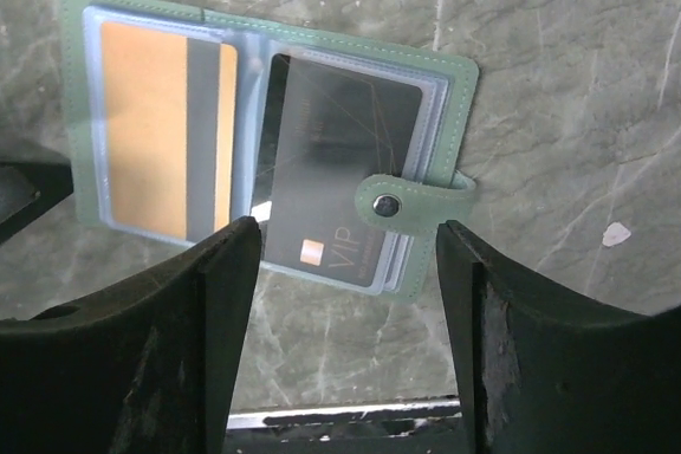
Q: Moving the sage-green card holder @ (x=208, y=117) which way, left or right, would make it less off-centre in the picture?
A: right
Q: Between the sage-green card holder @ (x=208, y=117) and the image centre, which has the larger pixel x-coordinate, the centre or the object?
A: the centre
